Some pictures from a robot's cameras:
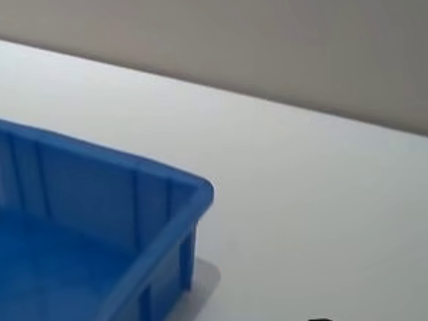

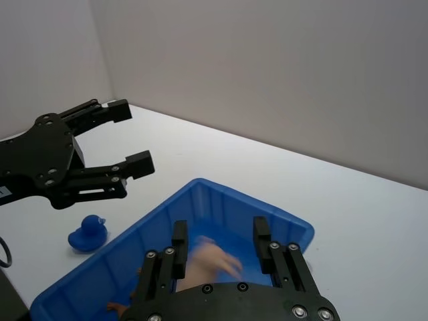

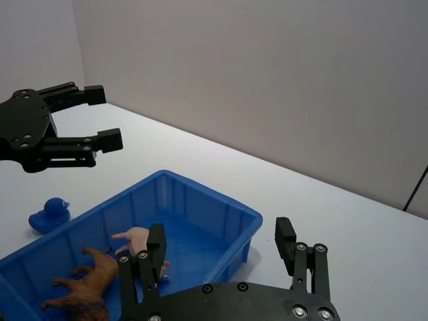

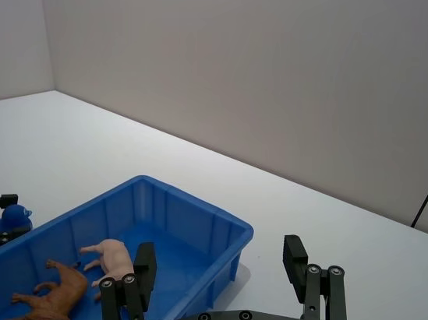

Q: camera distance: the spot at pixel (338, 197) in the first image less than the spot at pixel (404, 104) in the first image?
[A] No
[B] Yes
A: [B] Yes
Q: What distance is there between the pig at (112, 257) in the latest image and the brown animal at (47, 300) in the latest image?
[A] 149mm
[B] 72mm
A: [B] 72mm
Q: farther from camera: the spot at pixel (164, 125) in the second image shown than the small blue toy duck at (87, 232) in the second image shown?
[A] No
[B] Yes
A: [B] Yes
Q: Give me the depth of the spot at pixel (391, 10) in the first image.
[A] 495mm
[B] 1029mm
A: [A] 495mm
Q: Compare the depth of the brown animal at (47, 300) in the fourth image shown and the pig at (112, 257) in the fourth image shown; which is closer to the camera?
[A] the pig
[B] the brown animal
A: [B] the brown animal
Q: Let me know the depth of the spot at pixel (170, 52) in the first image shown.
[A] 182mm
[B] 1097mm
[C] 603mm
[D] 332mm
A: [C] 603mm
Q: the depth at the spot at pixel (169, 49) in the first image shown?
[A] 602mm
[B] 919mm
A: [A] 602mm
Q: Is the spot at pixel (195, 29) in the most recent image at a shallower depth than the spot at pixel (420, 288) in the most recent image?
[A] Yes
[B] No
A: [B] No
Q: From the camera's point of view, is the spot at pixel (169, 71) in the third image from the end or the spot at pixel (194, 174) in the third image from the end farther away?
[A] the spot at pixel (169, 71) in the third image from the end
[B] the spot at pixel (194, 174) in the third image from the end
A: [A] the spot at pixel (169, 71) in the third image from the end
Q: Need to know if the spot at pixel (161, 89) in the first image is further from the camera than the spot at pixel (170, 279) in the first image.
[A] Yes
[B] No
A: [A] Yes
